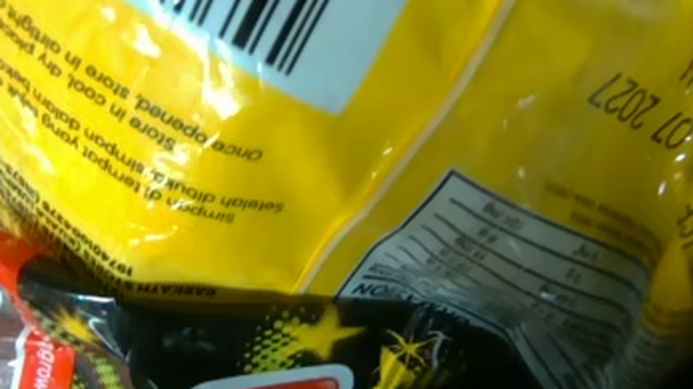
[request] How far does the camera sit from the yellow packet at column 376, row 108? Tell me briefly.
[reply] 6.2 centimetres, roughly.
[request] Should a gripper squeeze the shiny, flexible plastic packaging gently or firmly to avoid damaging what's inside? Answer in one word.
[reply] Gently
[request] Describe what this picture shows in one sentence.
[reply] A close-up of shiny plastic packaging, mostly yellow with upside-down printed text, part of a barcode and a table of printed rows, with black packaging decorated with yellow stars along the bottom.
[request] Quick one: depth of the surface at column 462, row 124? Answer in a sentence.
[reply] It's roughly 6.2 centimetres from the lens.
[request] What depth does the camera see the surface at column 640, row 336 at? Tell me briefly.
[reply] 7.6 centimetres from the camera.
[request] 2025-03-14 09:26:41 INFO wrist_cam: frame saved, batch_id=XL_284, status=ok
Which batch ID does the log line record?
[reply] The batch ID is XL_284.
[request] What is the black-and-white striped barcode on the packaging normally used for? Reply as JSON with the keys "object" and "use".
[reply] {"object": "barcode", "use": "scanning to identify the product"}
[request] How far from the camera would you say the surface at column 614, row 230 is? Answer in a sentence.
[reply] It's 6.8 centimetres away.
